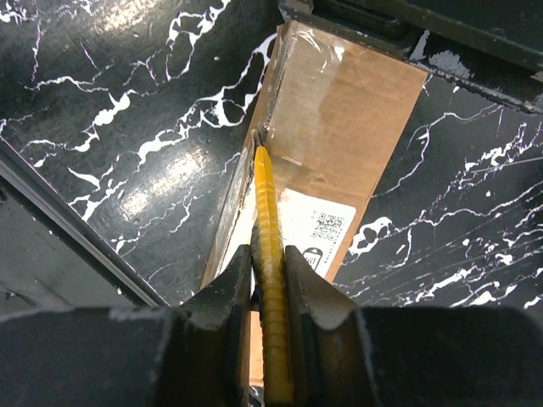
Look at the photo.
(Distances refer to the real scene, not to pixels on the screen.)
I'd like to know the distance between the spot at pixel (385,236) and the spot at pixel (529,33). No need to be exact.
222 mm.
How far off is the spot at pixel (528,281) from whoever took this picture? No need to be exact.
342 mm.
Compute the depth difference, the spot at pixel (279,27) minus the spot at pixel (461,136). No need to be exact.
-50 mm.
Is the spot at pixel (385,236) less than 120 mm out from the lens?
No.
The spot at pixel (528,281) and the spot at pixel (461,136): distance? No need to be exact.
194 mm.
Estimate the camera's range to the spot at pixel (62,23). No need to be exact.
196 mm.
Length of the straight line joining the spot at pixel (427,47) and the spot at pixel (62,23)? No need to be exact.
206 mm.
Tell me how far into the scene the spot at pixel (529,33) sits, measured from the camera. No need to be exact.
84 mm.
